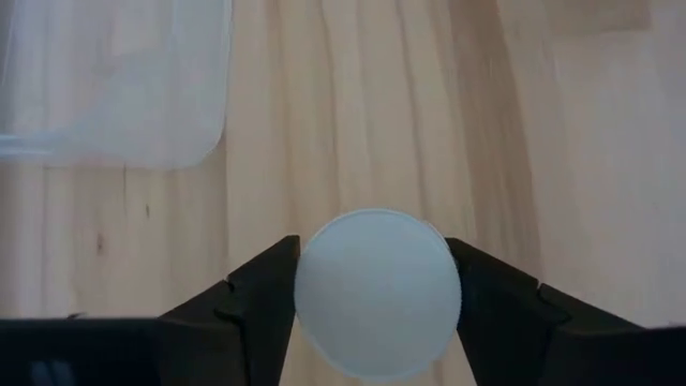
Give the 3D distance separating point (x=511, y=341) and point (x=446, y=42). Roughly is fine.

14 cm

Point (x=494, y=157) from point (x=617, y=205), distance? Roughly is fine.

6 cm

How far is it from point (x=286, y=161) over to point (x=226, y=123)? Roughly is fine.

4 cm

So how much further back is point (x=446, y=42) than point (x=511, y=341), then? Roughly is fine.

10 cm

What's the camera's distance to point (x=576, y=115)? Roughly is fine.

16 cm

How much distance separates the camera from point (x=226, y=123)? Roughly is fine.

17 cm

